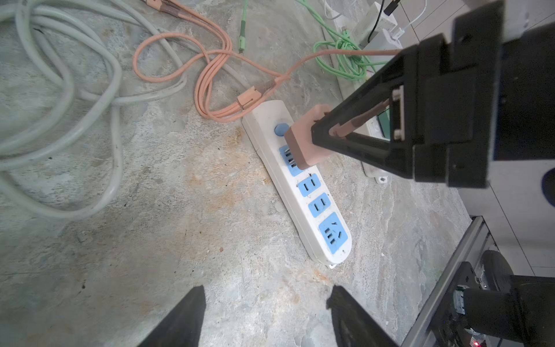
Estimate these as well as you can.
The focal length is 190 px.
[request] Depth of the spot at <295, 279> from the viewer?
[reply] 8.2 inches.
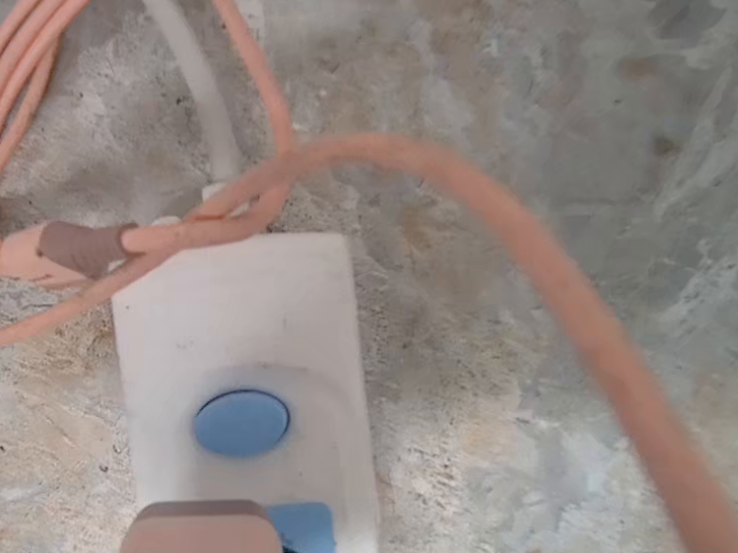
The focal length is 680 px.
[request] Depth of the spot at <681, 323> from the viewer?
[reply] 7.1 inches.
